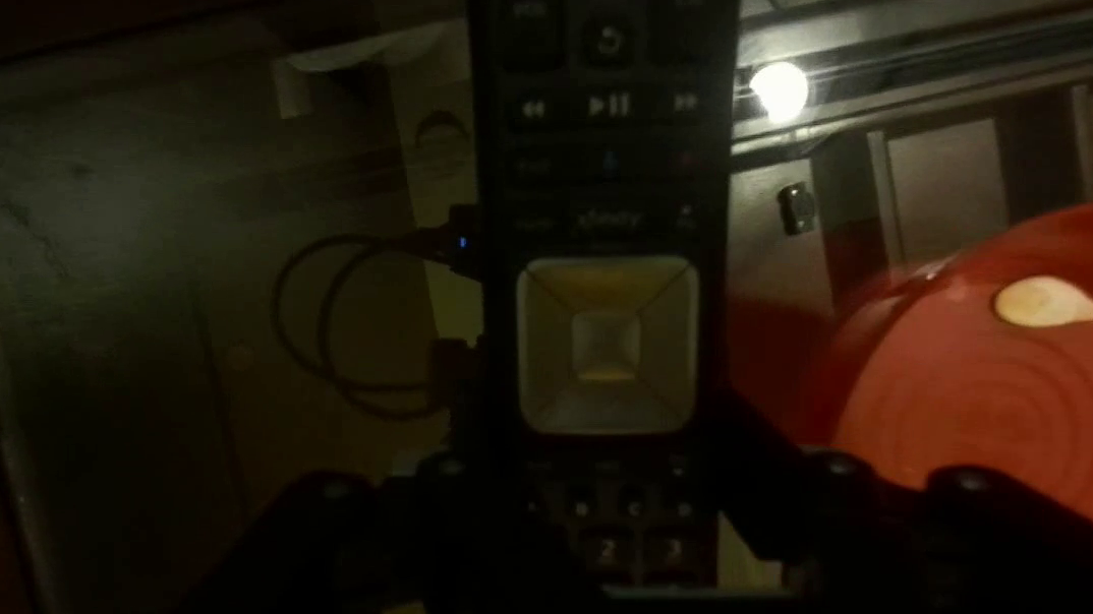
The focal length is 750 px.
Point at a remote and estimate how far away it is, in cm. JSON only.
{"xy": [602, 47], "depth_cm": 13.0}
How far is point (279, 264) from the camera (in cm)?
29.3
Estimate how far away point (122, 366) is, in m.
0.30
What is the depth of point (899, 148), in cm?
26.4
